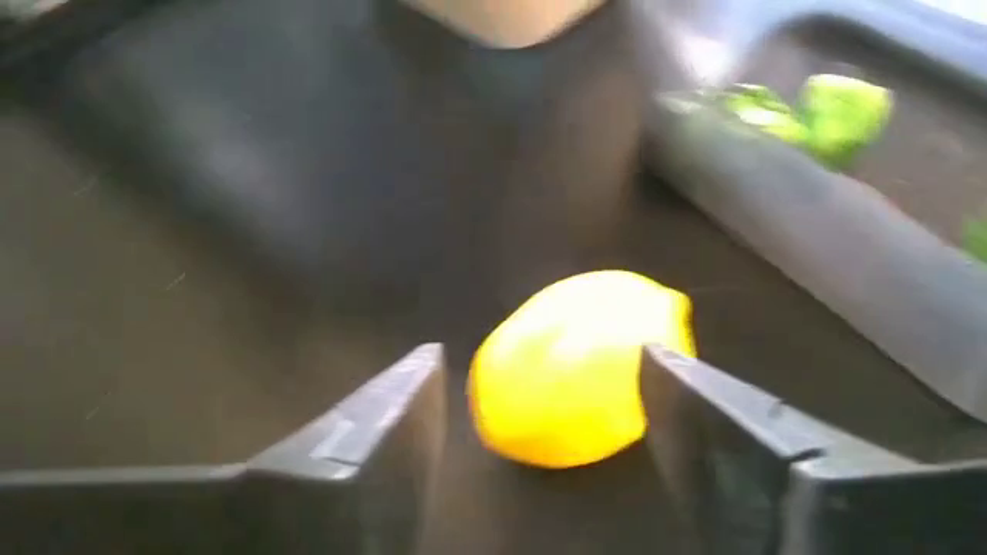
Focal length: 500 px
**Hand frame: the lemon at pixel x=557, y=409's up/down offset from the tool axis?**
0.025 m down

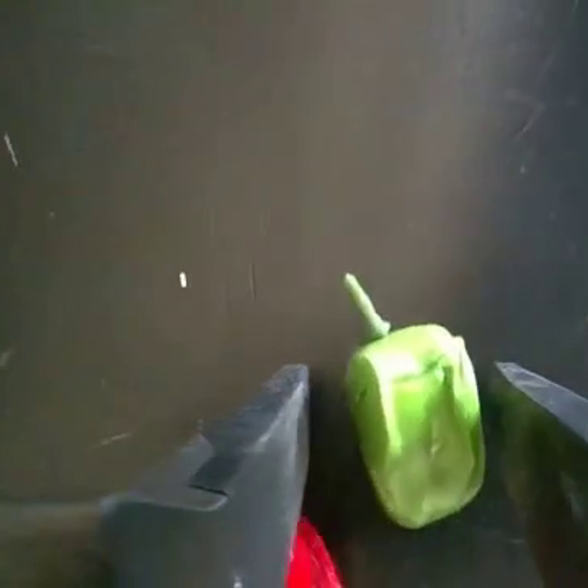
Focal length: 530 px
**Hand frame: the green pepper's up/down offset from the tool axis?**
0.008 m up

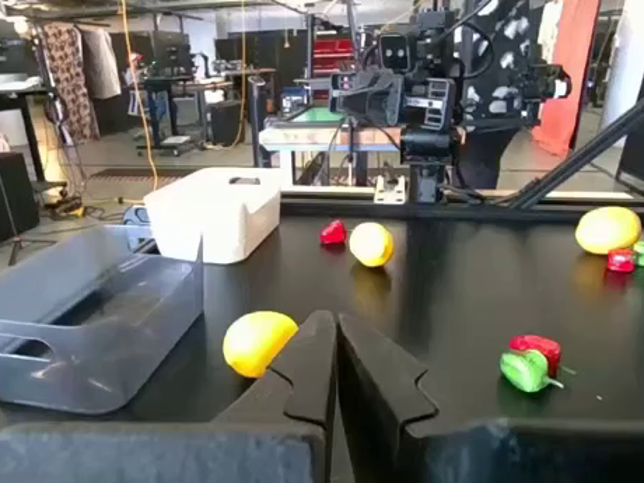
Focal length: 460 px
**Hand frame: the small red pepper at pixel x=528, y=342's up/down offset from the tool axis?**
0.127 m down

